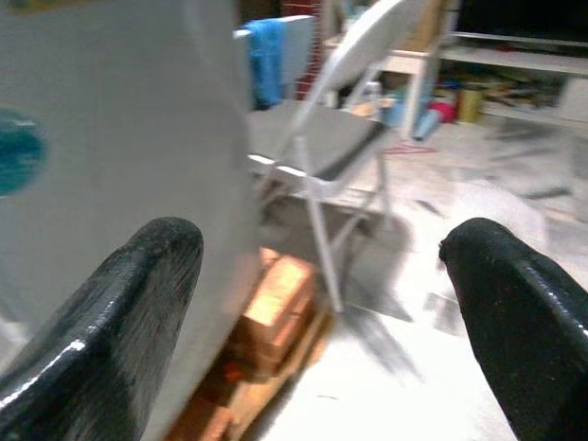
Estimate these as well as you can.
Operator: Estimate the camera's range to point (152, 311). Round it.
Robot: 7 centimetres.
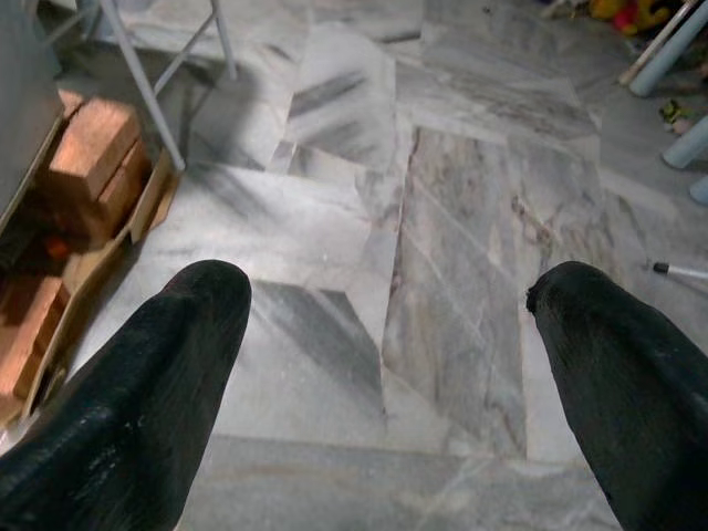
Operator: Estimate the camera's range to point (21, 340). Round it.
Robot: 73 centimetres.
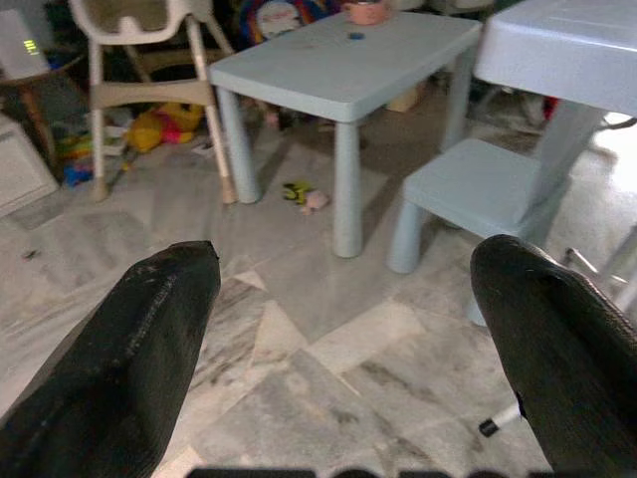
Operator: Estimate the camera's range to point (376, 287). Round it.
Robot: 110 centimetres.
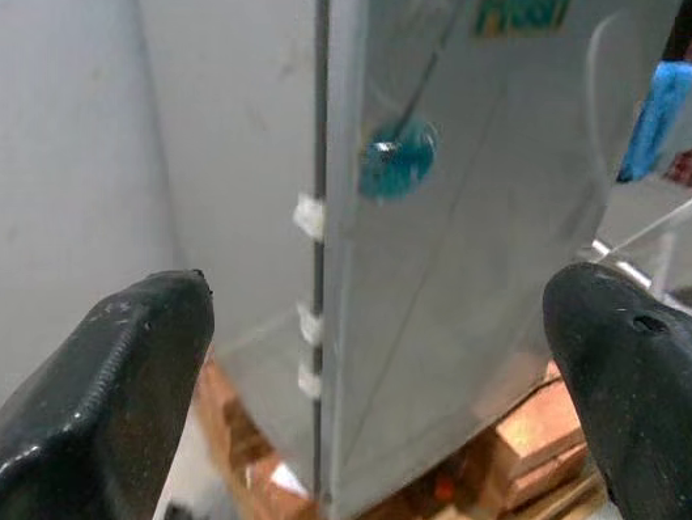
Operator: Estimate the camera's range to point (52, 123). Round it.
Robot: 75 centimetres.
